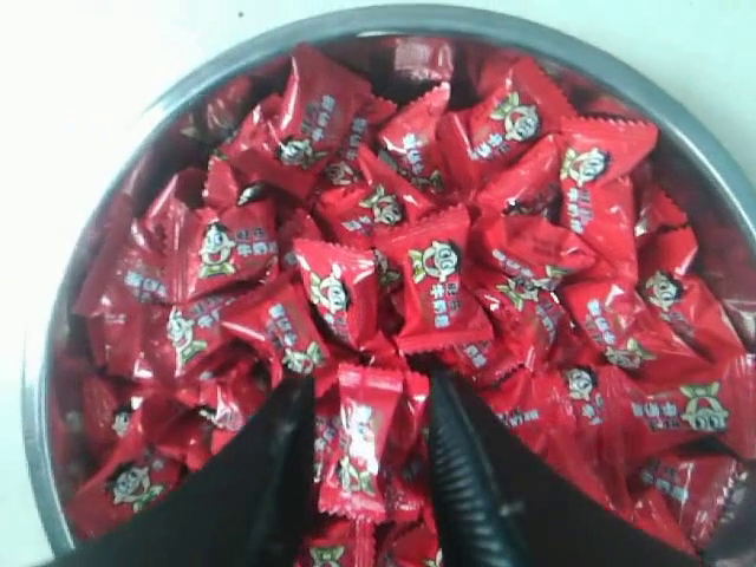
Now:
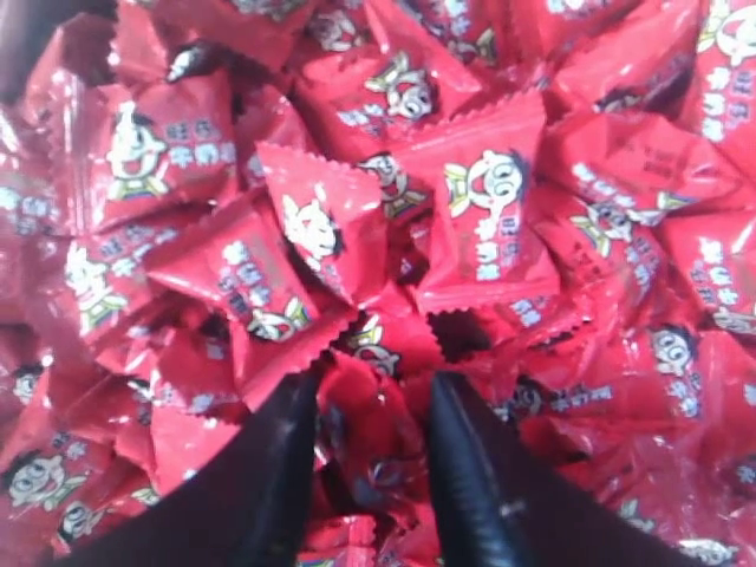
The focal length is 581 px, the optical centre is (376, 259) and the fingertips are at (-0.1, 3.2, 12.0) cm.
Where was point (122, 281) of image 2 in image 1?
[204, 331]
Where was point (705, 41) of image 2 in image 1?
[563, 173]
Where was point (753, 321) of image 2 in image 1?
[629, 356]
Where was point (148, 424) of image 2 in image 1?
[210, 445]
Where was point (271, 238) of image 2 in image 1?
[300, 303]
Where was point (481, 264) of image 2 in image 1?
[436, 315]
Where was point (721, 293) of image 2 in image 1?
[605, 336]
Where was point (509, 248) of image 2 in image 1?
[454, 304]
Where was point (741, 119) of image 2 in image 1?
[588, 218]
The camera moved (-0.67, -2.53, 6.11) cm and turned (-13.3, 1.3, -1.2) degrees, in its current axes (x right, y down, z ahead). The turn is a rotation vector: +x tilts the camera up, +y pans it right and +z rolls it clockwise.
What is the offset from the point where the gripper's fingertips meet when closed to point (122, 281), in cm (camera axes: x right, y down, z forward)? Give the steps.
In image 1: (204, 331)
Lens distortion: small
Without the rotation = (204, 331) rotated by (13.3, -1.3, 1.2) degrees = (190, 192)
Disparity in y = 192 − 281 = -89 px
Pixels from centre = 192 − 259 = -67 px
Depth = (focal length × move down − pixels from centre × move ahead) ÷ disparity = (581 × (-2.53) − (-67) × 6.11) ÷ (-89) = (-1469.93 − (-409.37)) ÷ (-89) = -1060.56 ÷ (-89) = 11.9 cm
Right of the camera = (x − centre x) × depth ÷ focal length = (122 − 376) × 11.9 ÷ 581 = -5.2 cm
Down from the camera = (y − centre y) × depth ÷ focal length = (281 − 259) × 11.9 ÷ 581 = 0.5 cm
Offset = (right, down, depth) − fingertips = (-5.2, 0.5, 11.9) − (-0.1, 3.2, 12.0) = (-5.1, -2.7, -0.1) cm
Would closing now pinch that exact spot? no
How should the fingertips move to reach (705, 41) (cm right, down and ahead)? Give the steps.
In image 1: (563, 173)
Lens distortion: small
Without the rotation = (563, 173) rotated by (13.3, -1.3, 1.2) degrees = (563, 33)
Disparity in x = 563 − 705 = -142 px
Pixels from centre = 563 − 376 = 187 px
Depth = (focal length × move right − pixels from centre × move ahead) ÷ disparity = (581 × (-0.67) − 187 × 6.11) ÷ (-142) = (-389.27 − 1142.57) ÷ (-142) = -1531.84 ÷ (-142) = 10.8 cm
Right of the camera = (x − centre x) × depth ÷ focal length = (705 − 376) × 10.8 ÷ 581 = 6.1 cm
Down from the camera = (y − centre y) × depth ÷ focal length = (41 − 259) × 10.8 ÷ 581 = -4.1 cm
Offset = (right, down, depth) − fingertips = (6.1, -4.1, 10.8) − (-0.1, 3.2, 12.0) = (6.2, -7.3, -1.2) cm
Would closing now pinch that exact spot? no
